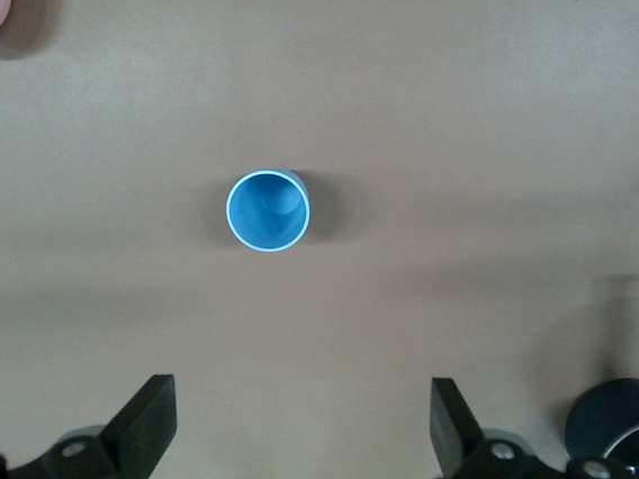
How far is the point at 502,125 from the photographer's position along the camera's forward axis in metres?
0.483

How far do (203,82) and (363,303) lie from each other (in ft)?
1.055

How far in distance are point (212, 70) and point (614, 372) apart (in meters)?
0.636

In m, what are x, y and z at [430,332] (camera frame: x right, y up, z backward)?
(0.143, -0.119, -0.558)

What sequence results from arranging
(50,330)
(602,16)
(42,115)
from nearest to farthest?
(602,16), (42,115), (50,330)

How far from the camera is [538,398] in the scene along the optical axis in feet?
1.907

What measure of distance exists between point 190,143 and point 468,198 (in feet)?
1.082

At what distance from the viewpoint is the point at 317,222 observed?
1.714ft

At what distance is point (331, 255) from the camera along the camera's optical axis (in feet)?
1.751

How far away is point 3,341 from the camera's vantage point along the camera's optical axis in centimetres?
58.1

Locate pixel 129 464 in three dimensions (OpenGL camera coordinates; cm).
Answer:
(-5.1, -6.1, -12.0)

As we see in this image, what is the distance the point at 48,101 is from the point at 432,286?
1.629 feet

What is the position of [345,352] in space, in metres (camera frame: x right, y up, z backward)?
(0.035, -0.147, -0.570)

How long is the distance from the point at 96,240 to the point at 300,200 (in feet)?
0.841

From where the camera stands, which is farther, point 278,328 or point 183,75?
point 278,328

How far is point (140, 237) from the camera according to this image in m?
0.535

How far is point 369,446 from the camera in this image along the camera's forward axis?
0.611 metres

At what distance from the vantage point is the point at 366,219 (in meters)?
0.520

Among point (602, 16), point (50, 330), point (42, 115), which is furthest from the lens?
point (50, 330)

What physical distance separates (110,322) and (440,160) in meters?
0.459

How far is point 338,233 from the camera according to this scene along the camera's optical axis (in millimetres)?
525

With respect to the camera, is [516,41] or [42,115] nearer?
[516,41]
